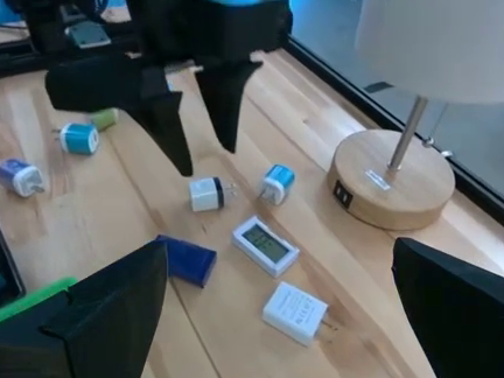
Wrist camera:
How far does the dark blue block @ (x=191, y=260) lie from the point of view of this shot?
Approximately 358 mm
What does the white block @ (x=293, y=309) measure across?
Approximately 46 mm
Can you tell how far the white cylinder @ (x=459, y=44) is from the camera?
Approximately 264 mm
The white block @ (x=293, y=309) is how far from the camera?
Approximately 325 mm
